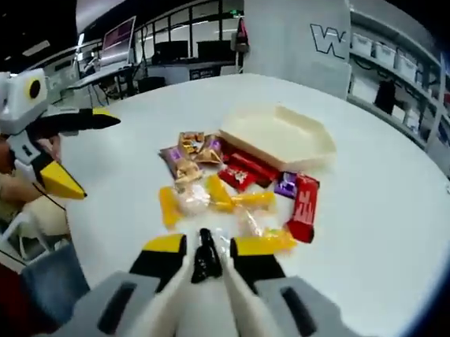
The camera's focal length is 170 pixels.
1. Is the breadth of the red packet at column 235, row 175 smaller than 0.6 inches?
no
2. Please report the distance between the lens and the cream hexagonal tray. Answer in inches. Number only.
11.1
